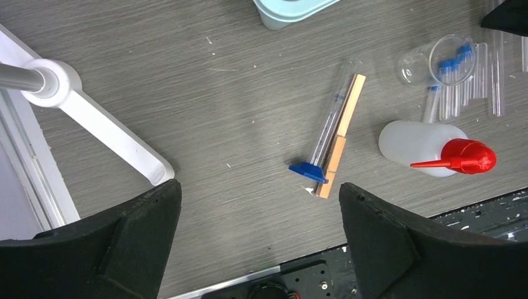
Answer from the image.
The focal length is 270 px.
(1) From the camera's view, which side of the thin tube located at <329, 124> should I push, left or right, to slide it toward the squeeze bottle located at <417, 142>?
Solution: Left
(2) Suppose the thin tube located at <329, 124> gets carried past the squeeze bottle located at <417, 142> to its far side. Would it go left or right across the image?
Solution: Right
